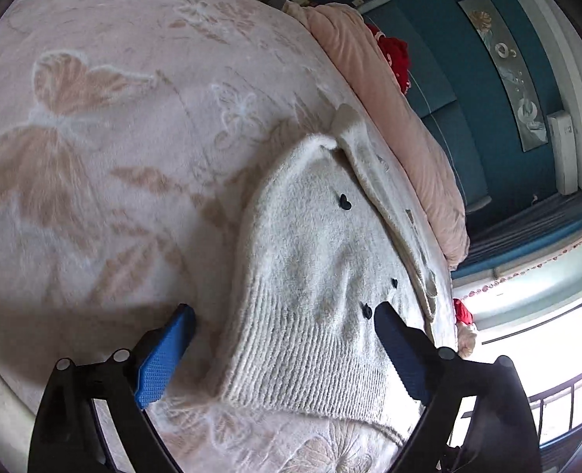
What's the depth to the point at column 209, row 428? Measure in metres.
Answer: 0.08
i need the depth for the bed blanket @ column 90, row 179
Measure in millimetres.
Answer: 71
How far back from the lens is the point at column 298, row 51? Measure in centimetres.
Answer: 39
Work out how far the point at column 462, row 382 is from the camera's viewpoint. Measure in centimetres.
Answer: 5
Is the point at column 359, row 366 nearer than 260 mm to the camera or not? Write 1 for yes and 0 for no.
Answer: 1
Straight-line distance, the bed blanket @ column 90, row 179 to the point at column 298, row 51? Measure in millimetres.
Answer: 495
